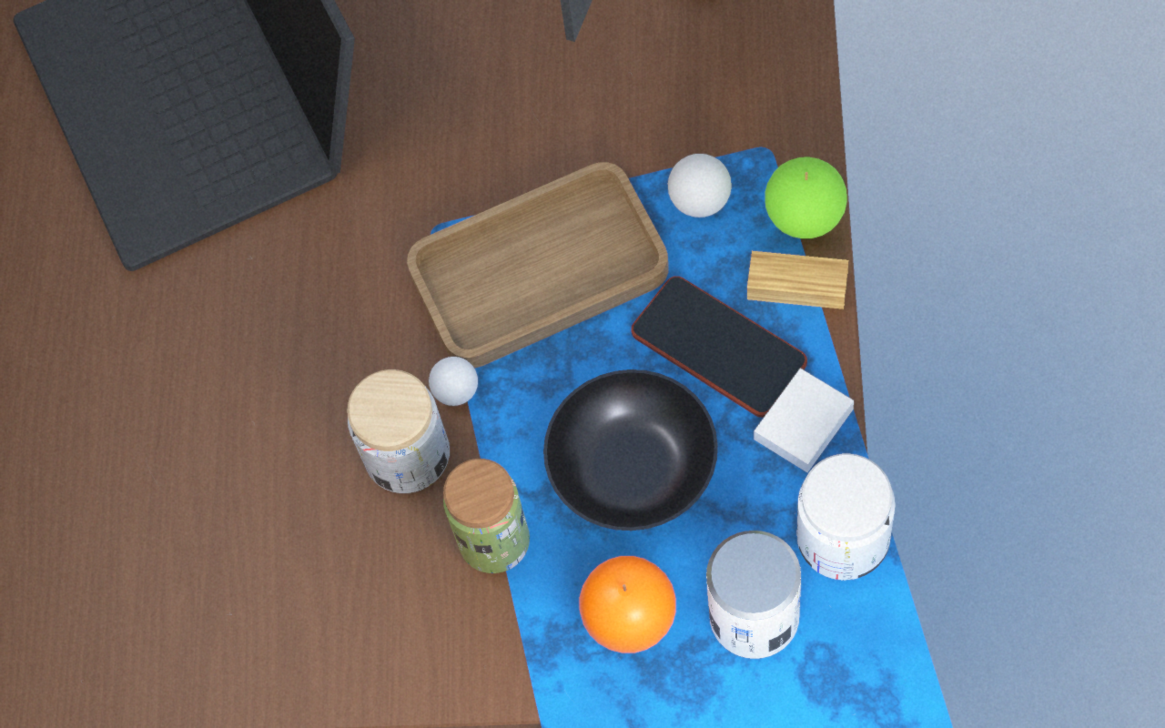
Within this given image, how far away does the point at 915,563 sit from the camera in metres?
2.584

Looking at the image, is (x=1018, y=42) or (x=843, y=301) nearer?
(x=843, y=301)

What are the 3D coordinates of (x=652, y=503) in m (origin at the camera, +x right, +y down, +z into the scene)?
(0.059, 0.119, 1.846)

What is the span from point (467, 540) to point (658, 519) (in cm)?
16.6

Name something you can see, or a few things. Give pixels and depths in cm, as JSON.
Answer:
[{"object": "phone", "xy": [718, 345], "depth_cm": 190.0}, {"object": "tray", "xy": [538, 264], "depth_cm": 195.3}]

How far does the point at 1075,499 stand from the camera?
102.45 inches

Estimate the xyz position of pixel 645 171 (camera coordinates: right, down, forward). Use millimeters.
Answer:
(58, -176, 1989)

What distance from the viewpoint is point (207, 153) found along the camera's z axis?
2.019 metres

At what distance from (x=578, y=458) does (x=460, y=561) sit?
134 millimetres

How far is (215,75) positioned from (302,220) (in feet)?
0.580

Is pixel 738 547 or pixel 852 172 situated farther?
pixel 852 172

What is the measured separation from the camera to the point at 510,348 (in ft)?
6.272

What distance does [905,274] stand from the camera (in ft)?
9.007

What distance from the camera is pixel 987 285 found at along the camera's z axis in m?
2.730

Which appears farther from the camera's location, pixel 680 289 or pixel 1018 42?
pixel 1018 42

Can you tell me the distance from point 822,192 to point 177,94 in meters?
0.619

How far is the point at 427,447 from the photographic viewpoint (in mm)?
1809

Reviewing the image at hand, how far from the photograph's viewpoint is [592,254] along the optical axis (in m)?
1.953
